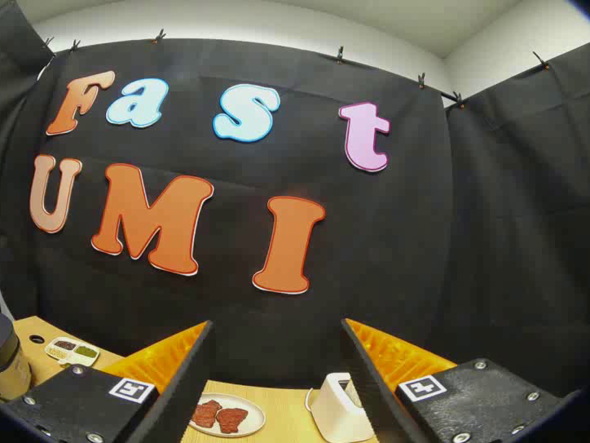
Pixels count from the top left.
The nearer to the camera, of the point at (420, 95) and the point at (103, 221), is the point at (103, 221).
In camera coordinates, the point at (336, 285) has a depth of 78.6 cm.
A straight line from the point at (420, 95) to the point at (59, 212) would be 165.9 cm long.
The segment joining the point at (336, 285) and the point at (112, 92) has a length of 116.3 cm.
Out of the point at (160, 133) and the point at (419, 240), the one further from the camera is the point at (419, 240).
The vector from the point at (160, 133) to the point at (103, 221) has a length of 38.2 cm.
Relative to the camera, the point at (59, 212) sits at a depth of 65.5 cm.
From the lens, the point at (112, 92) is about 72.9 cm away.
